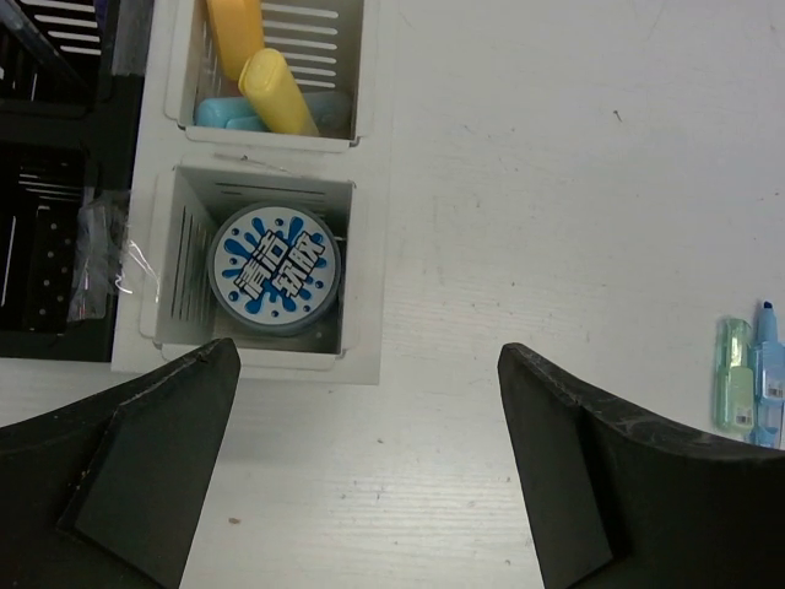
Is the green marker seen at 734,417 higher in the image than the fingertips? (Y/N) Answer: N
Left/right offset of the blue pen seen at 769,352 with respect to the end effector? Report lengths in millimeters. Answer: right 298 mm
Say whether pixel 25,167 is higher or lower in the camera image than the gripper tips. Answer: higher
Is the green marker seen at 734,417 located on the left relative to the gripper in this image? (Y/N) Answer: N
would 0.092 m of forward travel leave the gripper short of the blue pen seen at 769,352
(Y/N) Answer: Y
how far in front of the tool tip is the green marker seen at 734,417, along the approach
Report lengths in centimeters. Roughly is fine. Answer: around 7 cm
